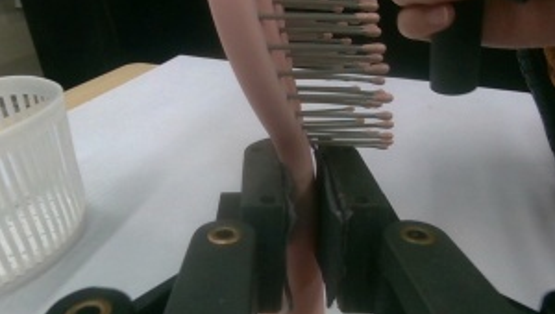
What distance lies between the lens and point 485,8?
197 millimetres

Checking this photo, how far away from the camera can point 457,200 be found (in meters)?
0.316

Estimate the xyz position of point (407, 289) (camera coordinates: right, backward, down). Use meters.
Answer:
(0.020, -0.062, 0.020)

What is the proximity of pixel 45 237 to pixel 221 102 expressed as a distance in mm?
266

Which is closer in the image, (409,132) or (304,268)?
(304,268)

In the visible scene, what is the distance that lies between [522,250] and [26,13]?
1369 mm

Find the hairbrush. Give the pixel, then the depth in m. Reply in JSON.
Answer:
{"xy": [274, 65], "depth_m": 0.079}

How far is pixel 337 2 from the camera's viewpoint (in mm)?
85

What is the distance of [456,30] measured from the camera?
0.623 feet

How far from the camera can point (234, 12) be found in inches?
2.80

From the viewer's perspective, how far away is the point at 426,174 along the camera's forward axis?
34.6 cm

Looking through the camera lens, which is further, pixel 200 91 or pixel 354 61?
pixel 200 91

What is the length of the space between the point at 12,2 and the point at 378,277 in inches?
66.36

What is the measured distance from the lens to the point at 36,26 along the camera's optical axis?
1195 millimetres

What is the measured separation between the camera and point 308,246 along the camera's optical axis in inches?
3.61

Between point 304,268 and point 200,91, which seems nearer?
point 304,268

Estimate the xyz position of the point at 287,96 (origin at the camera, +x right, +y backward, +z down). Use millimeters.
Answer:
(2, -84, -13)

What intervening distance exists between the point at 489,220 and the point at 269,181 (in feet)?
0.867
